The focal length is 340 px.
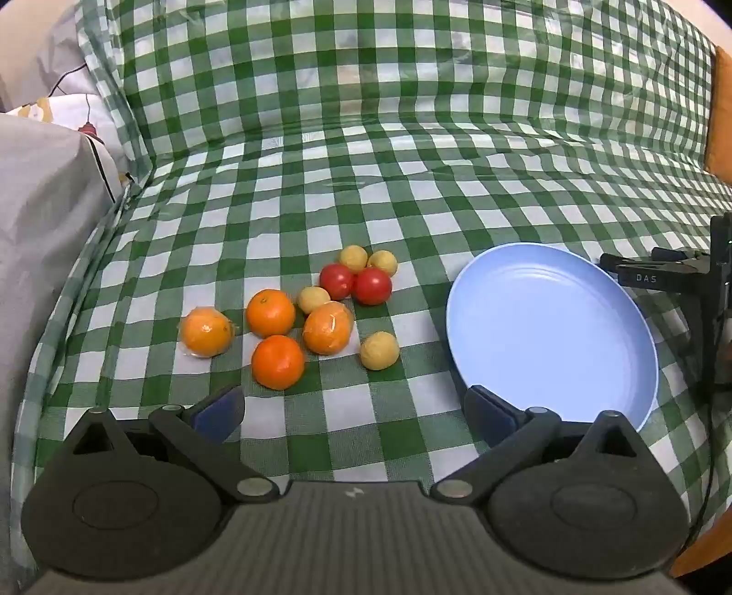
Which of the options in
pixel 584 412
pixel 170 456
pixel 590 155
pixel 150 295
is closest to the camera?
pixel 170 456

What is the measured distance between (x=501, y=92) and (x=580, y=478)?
626 mm

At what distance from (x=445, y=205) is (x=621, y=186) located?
1.160 ft

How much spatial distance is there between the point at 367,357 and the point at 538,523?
0.656 ft

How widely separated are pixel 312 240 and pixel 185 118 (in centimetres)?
33.1

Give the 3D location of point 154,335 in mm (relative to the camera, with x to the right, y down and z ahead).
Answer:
(-182, 28, 267)

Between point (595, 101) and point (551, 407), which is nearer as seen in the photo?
point (551, 407)

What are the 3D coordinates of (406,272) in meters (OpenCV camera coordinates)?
(0.046, -0.030, 0.315)

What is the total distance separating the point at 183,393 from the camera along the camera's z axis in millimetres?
235

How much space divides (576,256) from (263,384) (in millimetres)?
305

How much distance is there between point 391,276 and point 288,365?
5.07 inches

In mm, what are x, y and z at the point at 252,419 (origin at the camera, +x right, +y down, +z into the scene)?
(-74, 82, 225)

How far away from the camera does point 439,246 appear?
0.330m

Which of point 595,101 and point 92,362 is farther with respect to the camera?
point 595,101

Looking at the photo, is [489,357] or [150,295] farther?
[150,295]

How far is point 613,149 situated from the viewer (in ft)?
1.530

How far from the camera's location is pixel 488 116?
1.668 ft

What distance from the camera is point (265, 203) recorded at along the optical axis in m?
0.378

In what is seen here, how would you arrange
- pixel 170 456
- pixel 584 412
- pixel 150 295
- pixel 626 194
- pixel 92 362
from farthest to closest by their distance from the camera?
pixel 626 194 → pixel 150 295 → pixel 92 362 → pixel 584 412 → pixel 170 456

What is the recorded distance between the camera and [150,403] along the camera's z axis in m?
0.226

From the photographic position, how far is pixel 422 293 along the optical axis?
299 millimetres

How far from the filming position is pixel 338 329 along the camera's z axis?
24.7cm

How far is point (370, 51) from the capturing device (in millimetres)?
416
